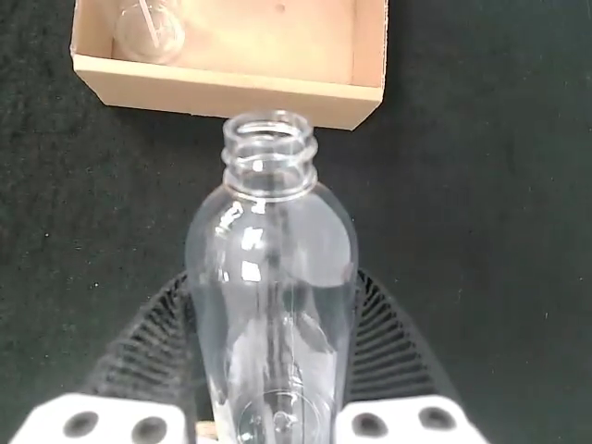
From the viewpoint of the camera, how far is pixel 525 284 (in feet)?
0.899

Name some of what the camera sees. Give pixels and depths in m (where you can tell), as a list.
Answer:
- uncapped bottle (270, 250)
- cardboard box (221, 91): 0.208 m

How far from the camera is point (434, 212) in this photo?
0.887 feet

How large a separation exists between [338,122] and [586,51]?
188 mm

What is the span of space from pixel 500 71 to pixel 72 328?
0.307m

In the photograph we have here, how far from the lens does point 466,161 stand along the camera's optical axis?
0.897 feet

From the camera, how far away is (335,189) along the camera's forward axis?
263 mm

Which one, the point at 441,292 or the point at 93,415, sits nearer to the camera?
the point at 93,415

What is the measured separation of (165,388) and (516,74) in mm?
291

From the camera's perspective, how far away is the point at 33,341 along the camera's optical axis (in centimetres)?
23.2

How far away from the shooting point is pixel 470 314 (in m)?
0.268

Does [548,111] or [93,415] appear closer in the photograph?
[93,415]

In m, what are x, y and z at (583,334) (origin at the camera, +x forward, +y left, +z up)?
(0.276, -0.192, -0.077)

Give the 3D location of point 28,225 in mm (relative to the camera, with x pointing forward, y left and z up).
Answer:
(235, 146, -4)

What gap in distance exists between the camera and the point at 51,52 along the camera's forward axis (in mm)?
237

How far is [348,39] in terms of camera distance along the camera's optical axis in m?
0.265

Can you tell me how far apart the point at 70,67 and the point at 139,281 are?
12.8 cm
